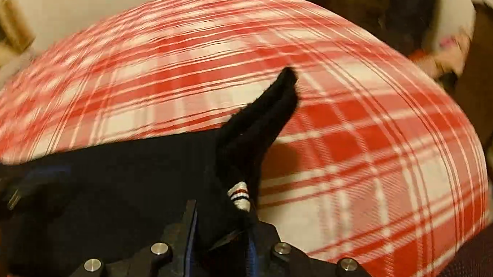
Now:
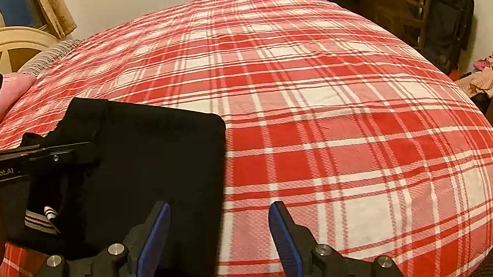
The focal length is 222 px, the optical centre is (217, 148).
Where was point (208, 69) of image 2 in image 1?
[142, 76]
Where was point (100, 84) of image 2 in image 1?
[48, 101]
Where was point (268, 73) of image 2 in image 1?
[199, 74]
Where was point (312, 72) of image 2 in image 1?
[244, 67]
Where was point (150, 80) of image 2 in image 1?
[89, 93]
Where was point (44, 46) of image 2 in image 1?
[3, 63]
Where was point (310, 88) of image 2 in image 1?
[238, 85]
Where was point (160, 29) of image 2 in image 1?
[109, 35]
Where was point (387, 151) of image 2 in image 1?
[319, 147]
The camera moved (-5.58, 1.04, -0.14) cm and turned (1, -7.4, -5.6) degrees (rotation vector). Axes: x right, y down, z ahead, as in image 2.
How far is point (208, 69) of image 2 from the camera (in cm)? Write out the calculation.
In image 1: (142, 76)
Lens distortion: too large to triangulate
Depth by eye ≈ 37.5 cm
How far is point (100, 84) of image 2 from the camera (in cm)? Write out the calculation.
In image 1: (48, 101)
Lens distortion: too large to triangulate
Depth by eye ≈ 48.1 cm
